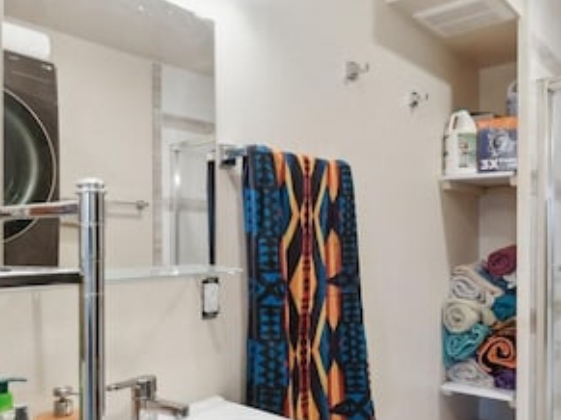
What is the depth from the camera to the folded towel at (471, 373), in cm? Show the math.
Opposite edges: (445, 372), (492, 378)
Actual span across the view ≈ 19.8 cm
Span in the image = √((492 − 445)² + (378 − 372)²) = 47 px
Focal length ≈ 540 px
Distance from the camera = focal length × actual span / span in the image = 540 × 19.8 / 47 = 227.5 cm
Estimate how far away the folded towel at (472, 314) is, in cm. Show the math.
Opposite edges: (442, 316), (495, 316)
Actual span across the view ≈ 21.9 cm
Span in the image = 495 − 442 = 53 px
Distance from the camera = focal length × actual span / span in the image = 540 × 21.9 / 53 = 223.1 cm
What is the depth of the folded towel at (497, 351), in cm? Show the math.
Opposite edges: (497, 333), (497, 372)
Actual span across the view ≈ 15.7 cm
Span in the image = 372 − 333 = 39 px
Distance from the camera = focal length × actual span / span in the image = 540 × 15.7 / 39 = 217.4 cm
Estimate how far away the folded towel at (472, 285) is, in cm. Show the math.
Opposite edges: (448, 291), (504, 291)
Actual span across the view ≈ 24.4 cm
Span in the image = 504 − 448 = 56 px
Distance from the camera = focal length × actual span / span in the image = 540 × 24.4 / 56 = 235.3 cm
